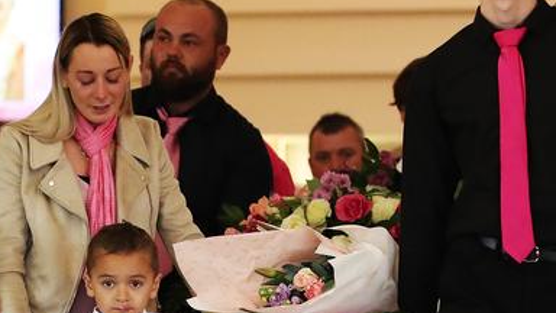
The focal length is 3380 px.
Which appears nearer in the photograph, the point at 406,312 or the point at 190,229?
the point at 406,312

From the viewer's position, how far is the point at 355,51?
13883mm

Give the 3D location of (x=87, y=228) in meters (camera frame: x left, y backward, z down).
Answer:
(0.53, -9.43, 0.20)

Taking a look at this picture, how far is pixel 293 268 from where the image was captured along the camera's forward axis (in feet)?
26.5

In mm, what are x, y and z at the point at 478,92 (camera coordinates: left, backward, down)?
(-452, -7617, -145)

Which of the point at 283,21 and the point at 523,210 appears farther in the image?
the point at 283,21

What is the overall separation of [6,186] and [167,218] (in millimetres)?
516

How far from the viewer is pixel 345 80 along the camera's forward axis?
1386 cm

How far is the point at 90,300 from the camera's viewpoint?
9476 millimetres

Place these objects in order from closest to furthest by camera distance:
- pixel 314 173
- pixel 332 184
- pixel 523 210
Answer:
pixel 523 210 → pixel 332 184 → pixel 314 173

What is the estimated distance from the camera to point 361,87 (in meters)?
13.8

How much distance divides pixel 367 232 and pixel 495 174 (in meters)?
0.86

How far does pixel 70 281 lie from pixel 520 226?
7.57ft

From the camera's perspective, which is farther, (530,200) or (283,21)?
(283,21)

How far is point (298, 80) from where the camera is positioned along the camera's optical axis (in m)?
13.9

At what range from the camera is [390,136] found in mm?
13600

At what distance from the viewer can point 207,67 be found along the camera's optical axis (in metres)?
11.5

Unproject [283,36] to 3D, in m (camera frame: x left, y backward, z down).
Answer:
(-0.02, -14.00, -0.50)

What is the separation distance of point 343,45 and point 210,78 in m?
2.38

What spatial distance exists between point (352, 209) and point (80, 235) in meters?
1.07

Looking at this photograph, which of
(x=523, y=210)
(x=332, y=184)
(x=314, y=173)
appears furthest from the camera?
(x=314, y=173)

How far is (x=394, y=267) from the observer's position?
8.14 metres

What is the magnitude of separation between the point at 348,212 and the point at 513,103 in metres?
1.18
